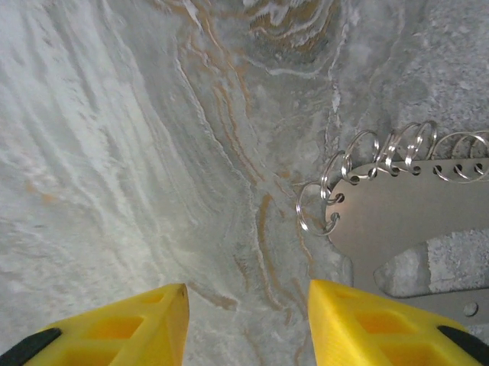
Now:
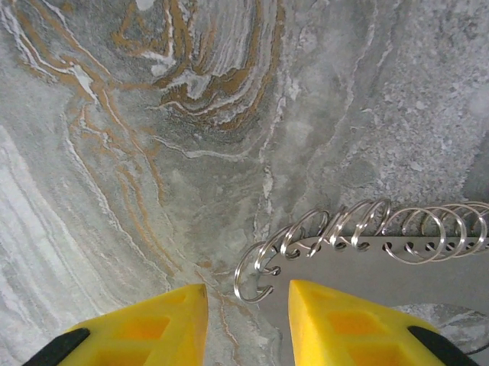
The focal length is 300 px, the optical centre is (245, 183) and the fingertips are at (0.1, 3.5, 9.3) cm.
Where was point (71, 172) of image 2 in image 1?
[177, 87]
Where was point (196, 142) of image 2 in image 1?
[277, 61]
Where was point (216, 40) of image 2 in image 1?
out of view
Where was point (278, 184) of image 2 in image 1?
[345, 99]
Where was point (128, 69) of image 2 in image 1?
[225, 1]
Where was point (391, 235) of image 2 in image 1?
[440, 159]
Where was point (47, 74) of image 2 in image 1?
[165, 6]
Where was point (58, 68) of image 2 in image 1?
[173, 1]
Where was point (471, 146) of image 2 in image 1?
out of view
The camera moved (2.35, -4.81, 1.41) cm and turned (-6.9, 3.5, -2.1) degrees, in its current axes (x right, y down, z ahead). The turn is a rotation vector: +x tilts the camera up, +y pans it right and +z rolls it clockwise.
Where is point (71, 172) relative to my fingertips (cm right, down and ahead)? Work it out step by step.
In image 1: (177, 87)
Lens distortion: small
Corrected for the turn = (177, 87) rotated by (6.9, -3.5, 2.1) degrees = (158, 40)
Disparity in y = 40 − 172 = -132 px
Pixels from centre = 40 − 183 = -143 px
Depth = (focal length × move down − pixels from centre × move ahead) ÷ disparity = (300 × (-4.81) − (-143) × 1.41) ÷ (-132) = (-1443 − (-201.63)) ÷ (-132) = -1241.37 ÷ (-132) = 9.4 cm
Right of the camera = (x − centre x) × depth ÷ focal length = (71 − 245) × 9.4 ÷ 300 = -5.5 cm
Down from the camera = (y − centre y) × depth ÷ focal length = (172 − 183) × 9.4 ÷ 300 = -0.3 cm
From the fingertips = (right, down, depth) − fingertips = (-5.5, -0.3, 9.4) − (0.1, 3.5, 9.3) = (-5.6, -3.8, 0.1) cm
Would closing now pinch that exact spot? no
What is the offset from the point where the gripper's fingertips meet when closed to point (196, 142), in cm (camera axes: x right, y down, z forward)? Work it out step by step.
In image 1: (277, 61)
Lens distortion: small
Corrected for the turn = (277, 61) rotated by (6.9, -3.5, 2.1) degrees = (265, 18)
Disparity in y = 18 − 142 = -124 px
Pixels from centre = 18 − 183 = -165 px
Depth = (focal length × move down − pixels from centre × move ahead) ÷ disparity = (300 × (-4.81) − (-165) × 1.41) ÷ (-124) = (-1443 − (-232.65)) ÷ (-124) = -1210.35 ÷ (-124) = 9.8 cm
Right of the camera = (x − centre x) × depth ÷ focal length = (196 − 245) × 9.8 ÷ 300 = -1.6 cm
Down from the camera = (y − centre y) × depth ÷ focal length = (142 − 183) × 9.8 ÷ 300 = -1.3 cm
From the fingertips = (right, down, depth) − fingertips = (-1.6, -1.3, 9.8) − (0.1, 3.5, 9.3) = (-1.7, -4.8, 0.5) cm
Would closing now pinch that exact spot? no
